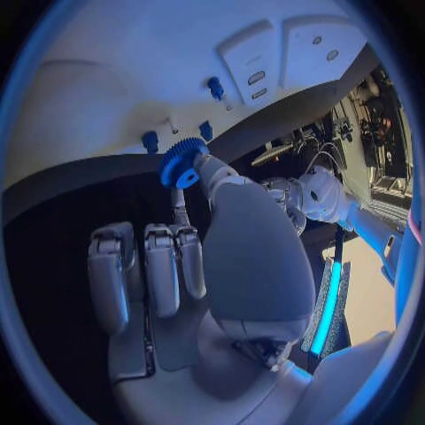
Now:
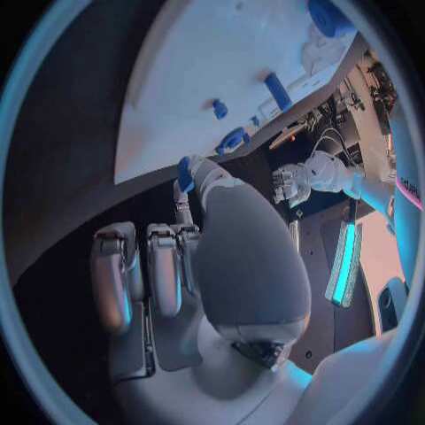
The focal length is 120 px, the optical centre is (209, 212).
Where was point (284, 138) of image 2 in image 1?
[268, 157]
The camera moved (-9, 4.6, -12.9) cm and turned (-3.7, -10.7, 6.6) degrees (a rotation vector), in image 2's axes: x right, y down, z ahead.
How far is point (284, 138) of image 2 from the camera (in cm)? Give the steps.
Match in image 1: (268, 157)
Lens distortion: too large to triangulate
Depth by eye ≈ 129.6 cm
